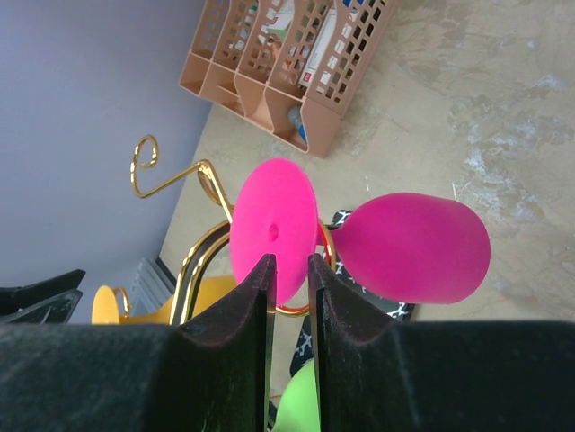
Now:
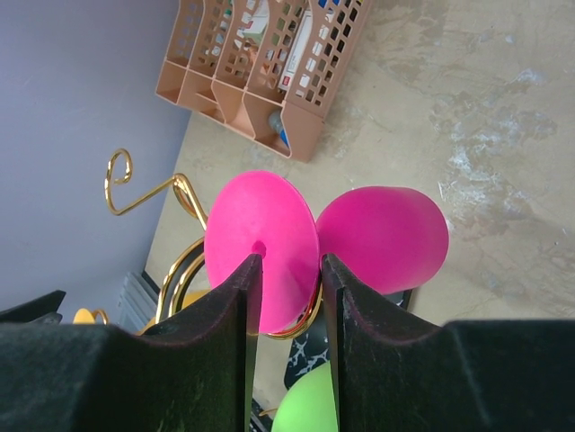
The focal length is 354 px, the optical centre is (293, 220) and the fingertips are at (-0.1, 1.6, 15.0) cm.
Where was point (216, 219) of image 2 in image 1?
[240, 205]
